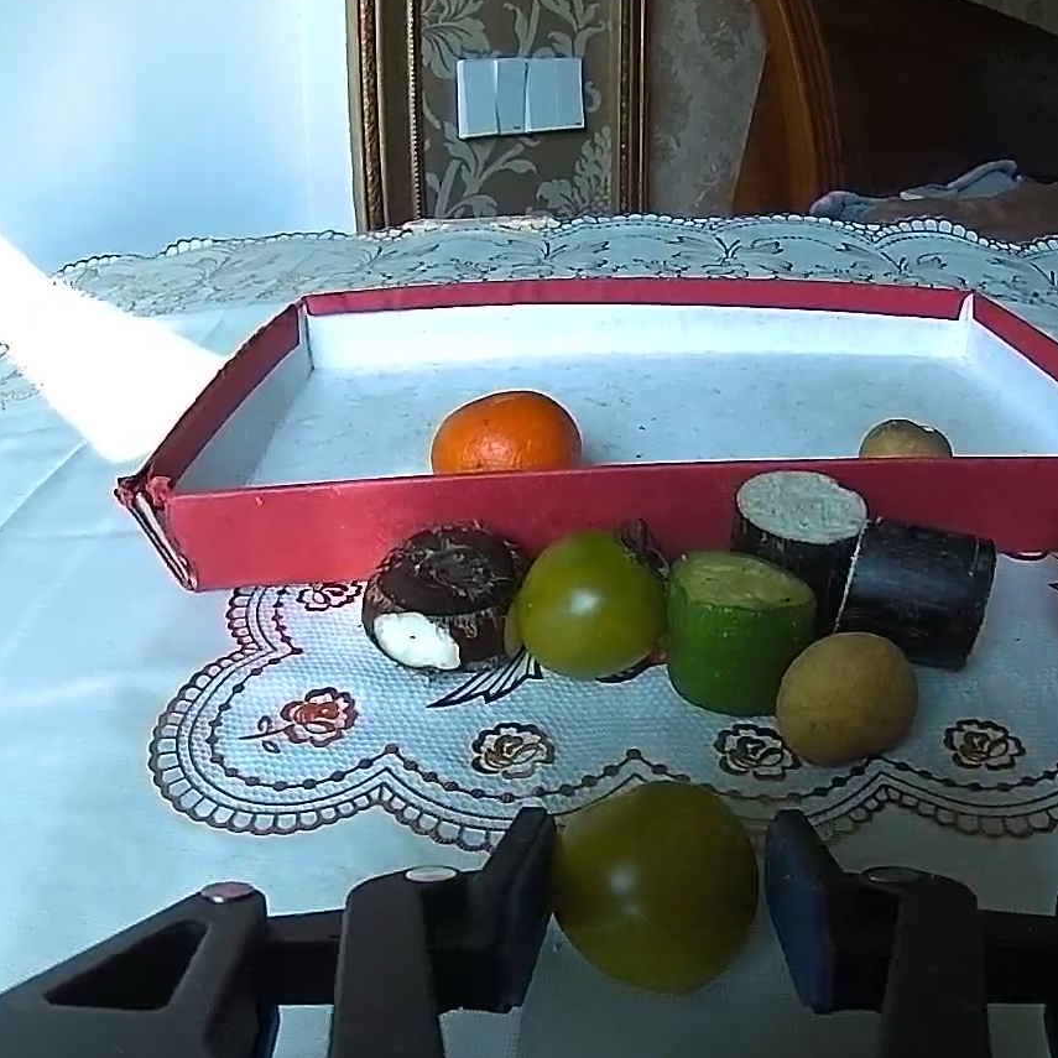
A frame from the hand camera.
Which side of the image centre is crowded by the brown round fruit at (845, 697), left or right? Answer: right
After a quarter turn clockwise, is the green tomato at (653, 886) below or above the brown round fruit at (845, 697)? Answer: above
